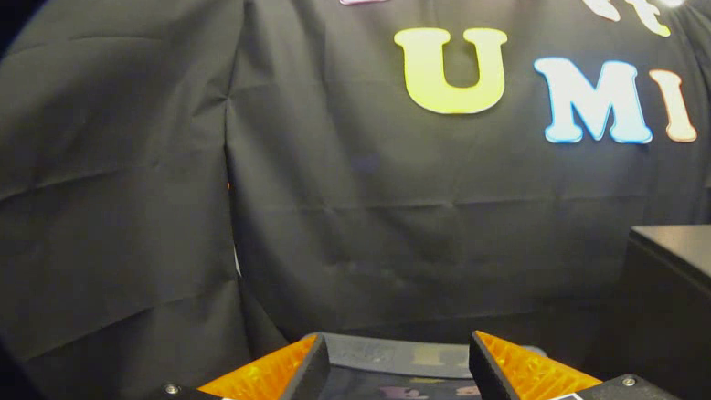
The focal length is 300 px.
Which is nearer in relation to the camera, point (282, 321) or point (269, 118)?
point (269, 118)

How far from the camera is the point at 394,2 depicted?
2.414ft

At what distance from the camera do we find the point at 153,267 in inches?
21.40

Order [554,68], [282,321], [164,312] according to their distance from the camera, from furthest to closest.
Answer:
[282,321]
[554,68]
[164,312]

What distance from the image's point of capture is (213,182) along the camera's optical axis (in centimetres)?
69.5

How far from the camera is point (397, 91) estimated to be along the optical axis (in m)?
0.765

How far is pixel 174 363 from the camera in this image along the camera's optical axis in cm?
51.6

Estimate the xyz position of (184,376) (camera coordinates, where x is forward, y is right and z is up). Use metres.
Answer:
(0.521, -0.454, -0.479)

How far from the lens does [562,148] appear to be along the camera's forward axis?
0.671m

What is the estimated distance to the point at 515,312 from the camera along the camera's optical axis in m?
0.752

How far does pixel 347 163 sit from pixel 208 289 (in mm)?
513

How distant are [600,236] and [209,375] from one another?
3.843 ft

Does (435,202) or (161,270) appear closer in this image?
(161,270)

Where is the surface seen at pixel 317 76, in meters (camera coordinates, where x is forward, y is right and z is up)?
(0.766, -0.117, 0.393)

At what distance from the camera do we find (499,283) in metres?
0.755

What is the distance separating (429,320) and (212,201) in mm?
717

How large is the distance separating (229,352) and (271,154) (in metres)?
0.605
